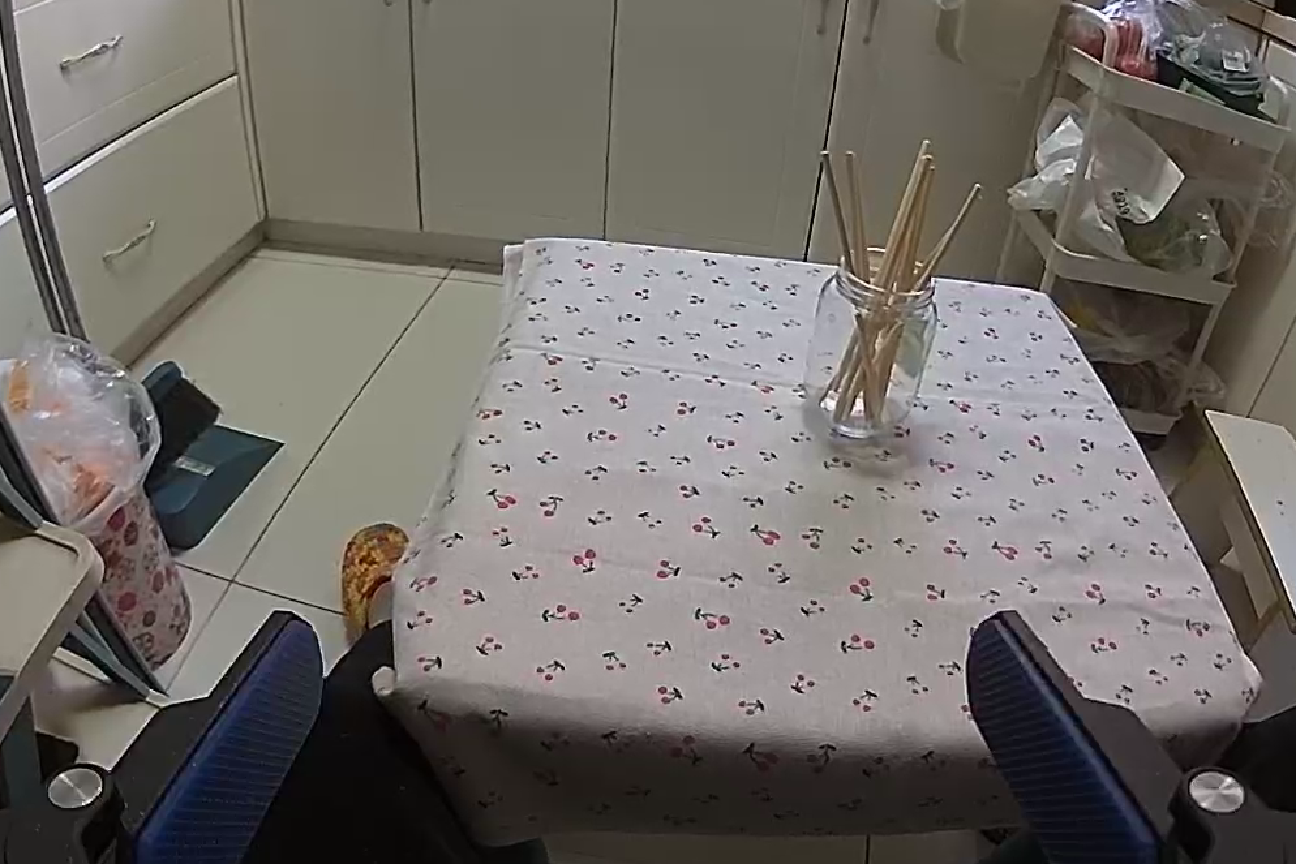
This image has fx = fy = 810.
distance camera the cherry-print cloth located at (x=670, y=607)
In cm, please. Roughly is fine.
43 centimetres.
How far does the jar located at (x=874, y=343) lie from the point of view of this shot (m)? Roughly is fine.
0.52 metres.
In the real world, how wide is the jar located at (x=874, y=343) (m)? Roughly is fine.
0.08 metres.
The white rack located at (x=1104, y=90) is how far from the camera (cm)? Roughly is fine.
91 centimetres.
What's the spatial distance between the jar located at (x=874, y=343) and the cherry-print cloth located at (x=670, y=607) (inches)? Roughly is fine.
9 inches.
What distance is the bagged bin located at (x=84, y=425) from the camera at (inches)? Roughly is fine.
26 inches.
